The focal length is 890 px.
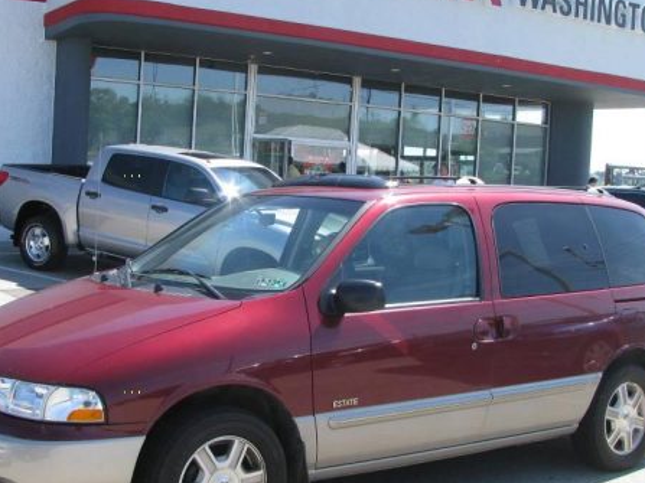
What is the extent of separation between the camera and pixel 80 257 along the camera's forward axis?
14.3 meters

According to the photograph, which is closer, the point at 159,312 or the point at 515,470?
the point at 159,312

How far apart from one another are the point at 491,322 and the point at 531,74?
15399 mm

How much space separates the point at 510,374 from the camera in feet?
16.1

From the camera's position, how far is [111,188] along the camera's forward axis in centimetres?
1179

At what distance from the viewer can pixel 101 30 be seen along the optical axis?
1543 cm

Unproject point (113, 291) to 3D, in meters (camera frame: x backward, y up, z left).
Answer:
(-4.56, -0.26, 1.08)

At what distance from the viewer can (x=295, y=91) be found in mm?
19270

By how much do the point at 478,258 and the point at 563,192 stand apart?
1.16 m

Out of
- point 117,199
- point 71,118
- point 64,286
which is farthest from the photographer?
point 71,118

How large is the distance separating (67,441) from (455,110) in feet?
63.3

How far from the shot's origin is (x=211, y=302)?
4.19 metres

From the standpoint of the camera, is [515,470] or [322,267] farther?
[515,470]

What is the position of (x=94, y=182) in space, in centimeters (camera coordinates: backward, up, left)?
(-1196, 80, 309)

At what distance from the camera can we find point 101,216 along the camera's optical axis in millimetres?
11816

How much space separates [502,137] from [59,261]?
13.6 m

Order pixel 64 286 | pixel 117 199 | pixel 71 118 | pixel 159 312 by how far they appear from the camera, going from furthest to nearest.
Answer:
pixel 71 118
pixel 117 199
pixel 64 286
pixel 159 312

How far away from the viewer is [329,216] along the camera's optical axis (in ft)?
15.5

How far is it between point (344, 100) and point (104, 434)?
16.9 m

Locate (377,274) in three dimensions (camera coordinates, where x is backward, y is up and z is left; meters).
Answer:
(-4.60, -0.17, -0.28)

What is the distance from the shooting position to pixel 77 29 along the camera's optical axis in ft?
50.8

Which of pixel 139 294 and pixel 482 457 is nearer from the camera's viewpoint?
pixel 139 294

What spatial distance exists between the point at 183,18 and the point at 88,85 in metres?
2.71
